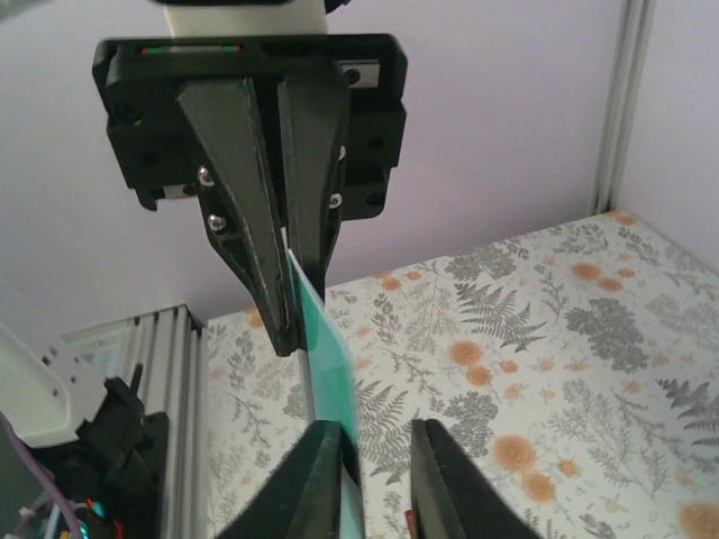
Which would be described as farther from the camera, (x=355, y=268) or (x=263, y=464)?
(x=355, y=268)

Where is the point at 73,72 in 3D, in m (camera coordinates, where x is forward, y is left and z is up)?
(0.555, 0.325, 0.224)

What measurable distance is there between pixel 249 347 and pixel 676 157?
0.659m

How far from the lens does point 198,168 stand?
0.152 metres

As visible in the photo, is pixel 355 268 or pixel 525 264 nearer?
pixel 525 264

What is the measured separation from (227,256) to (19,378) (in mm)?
303

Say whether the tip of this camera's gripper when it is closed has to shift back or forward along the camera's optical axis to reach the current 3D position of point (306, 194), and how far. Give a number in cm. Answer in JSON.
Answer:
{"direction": "forward", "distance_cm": 3.7}

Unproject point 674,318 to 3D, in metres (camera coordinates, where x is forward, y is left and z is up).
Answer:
(0.597, -0.401, -0.062)

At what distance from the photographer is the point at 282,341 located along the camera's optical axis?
12.5 cm

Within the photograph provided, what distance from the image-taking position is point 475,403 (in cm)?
54.4

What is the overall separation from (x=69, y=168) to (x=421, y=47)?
0.475 m

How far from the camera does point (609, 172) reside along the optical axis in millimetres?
788

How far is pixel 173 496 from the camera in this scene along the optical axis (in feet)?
1.667

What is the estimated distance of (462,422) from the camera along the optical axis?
52.7cm

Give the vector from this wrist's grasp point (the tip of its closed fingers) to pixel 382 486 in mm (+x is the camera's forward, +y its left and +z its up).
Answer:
(387, -19, -184)

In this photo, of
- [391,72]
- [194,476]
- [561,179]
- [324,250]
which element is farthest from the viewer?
[561,179]

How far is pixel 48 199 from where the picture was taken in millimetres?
630

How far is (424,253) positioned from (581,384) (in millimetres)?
348

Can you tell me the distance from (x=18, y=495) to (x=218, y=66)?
1.962ft

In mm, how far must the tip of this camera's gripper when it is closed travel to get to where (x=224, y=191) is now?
79

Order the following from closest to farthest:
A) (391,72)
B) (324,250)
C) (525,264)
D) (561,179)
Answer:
(324,250), (391,72), (525,264), (561,179)

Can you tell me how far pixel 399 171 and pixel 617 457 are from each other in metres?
0.462

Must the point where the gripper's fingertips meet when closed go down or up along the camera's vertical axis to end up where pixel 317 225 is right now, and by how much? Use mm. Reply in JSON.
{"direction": "up", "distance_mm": 47}

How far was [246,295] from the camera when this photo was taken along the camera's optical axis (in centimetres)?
78.2

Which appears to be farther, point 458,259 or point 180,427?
point 458,259

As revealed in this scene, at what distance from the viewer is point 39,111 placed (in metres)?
0.570

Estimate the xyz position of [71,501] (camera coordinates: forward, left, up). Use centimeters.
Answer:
(45.3, 27.0, -21.8)
